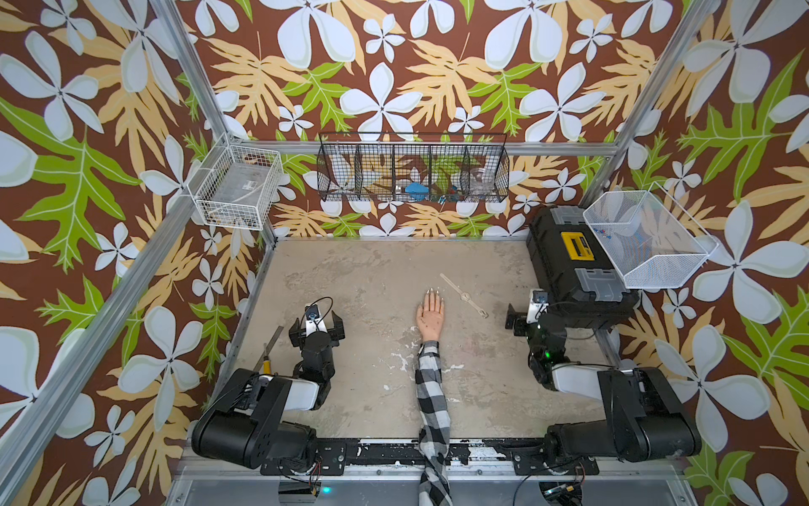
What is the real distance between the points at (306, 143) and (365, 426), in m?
0.836
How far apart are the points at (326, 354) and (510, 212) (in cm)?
86.5
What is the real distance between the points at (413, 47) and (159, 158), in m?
0.646
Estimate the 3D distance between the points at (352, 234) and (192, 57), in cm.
70.6
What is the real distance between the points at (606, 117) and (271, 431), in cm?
113.4
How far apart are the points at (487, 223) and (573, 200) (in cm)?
31.3
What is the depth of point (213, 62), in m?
0.787
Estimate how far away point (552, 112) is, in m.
0.890
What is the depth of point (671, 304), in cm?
77.1
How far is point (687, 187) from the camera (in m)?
0.723
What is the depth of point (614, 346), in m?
0.995
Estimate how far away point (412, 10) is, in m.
0.703
